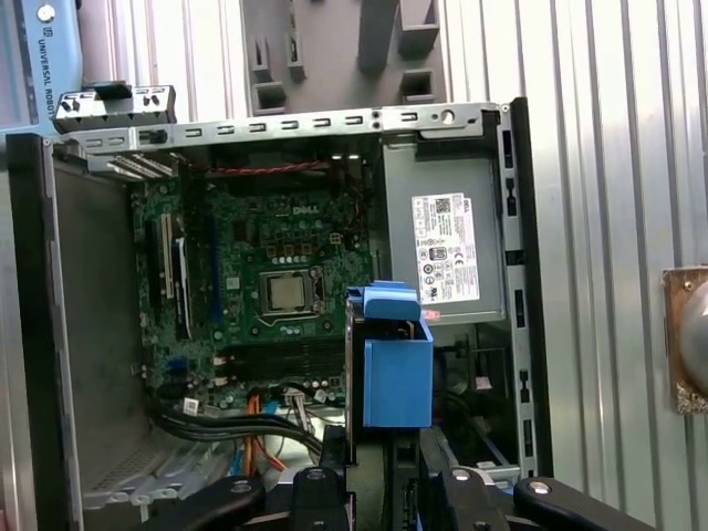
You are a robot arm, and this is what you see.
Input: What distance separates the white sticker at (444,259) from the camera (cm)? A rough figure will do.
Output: 31 centimeters
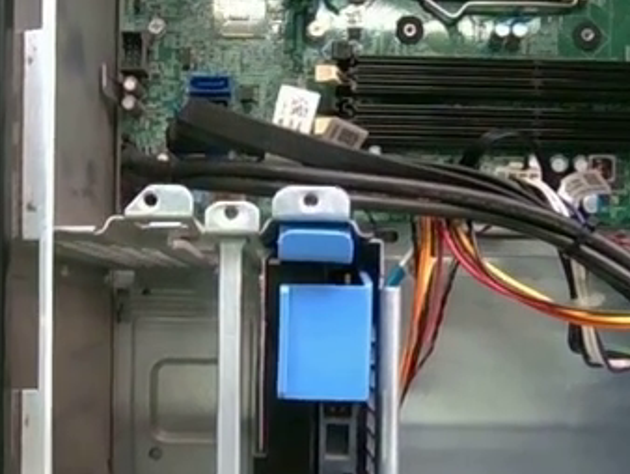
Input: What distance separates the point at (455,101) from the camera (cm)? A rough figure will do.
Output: 31 centimeters
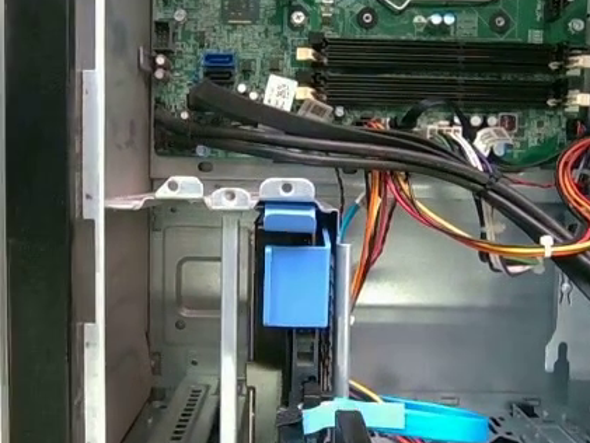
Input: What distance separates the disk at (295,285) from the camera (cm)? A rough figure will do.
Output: 18 centimeters
